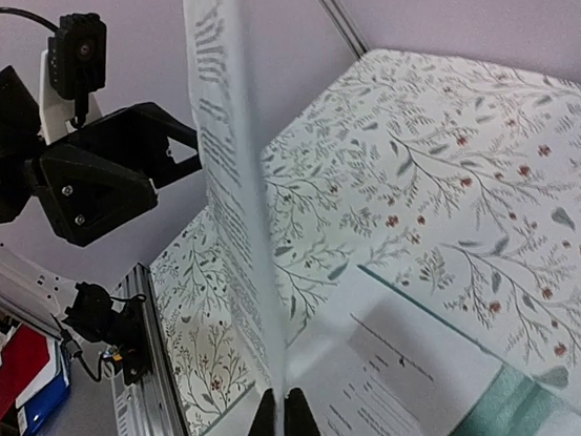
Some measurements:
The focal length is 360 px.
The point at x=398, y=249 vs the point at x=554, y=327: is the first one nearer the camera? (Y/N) N.
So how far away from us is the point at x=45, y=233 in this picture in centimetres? Around 64.9 cm.
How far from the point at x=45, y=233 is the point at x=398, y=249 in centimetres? Around 69.8 cm.
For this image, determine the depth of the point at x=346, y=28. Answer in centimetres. Around 74.8 cm.
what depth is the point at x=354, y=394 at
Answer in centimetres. Around 32.4 cm.
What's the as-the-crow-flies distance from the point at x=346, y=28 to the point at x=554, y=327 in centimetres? Around 73.9 cm.
